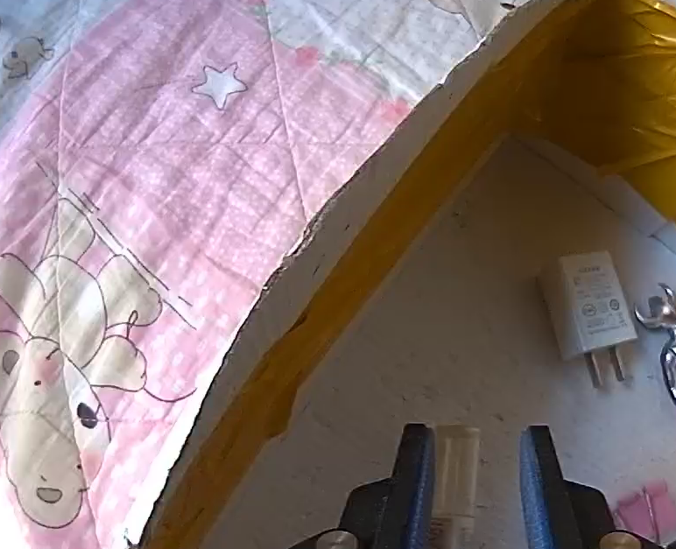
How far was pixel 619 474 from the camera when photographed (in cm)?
19.8

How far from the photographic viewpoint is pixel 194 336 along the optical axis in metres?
0.212

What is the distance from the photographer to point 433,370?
0.691 ft

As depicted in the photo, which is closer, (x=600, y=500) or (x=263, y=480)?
(x=600, y=500)

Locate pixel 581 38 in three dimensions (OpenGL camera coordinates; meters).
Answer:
(0.090, 0.094, -0.182)

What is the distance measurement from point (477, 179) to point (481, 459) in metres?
0.126

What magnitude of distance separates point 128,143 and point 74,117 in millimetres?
38

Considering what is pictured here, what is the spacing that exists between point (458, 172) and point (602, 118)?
7.0 cm

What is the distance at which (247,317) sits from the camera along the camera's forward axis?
90mm

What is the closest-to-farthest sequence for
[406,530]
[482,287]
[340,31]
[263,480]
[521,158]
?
[406,530] → [263,480] → [482,287] → [521,158] → [340,31]

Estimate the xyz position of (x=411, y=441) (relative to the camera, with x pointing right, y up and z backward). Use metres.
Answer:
(0.015, -0.035, -0.110)

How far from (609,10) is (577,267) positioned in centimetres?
10.7

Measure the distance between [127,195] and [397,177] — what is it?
14.9cm

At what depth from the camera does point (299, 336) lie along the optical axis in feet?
0.462

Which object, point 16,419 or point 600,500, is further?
point 16,419

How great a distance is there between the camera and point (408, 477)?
0.317 feet

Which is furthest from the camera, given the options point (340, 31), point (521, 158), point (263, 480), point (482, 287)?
point (340, 31)

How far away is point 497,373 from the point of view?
0.212 meters

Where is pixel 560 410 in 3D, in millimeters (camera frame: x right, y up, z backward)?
(92, -57, -207)

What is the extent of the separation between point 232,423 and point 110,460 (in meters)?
0.101

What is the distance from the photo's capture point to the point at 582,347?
19.7 centimetres

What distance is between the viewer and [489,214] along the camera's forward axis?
23.7 centimetres

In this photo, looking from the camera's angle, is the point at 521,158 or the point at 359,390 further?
the point at 521,158
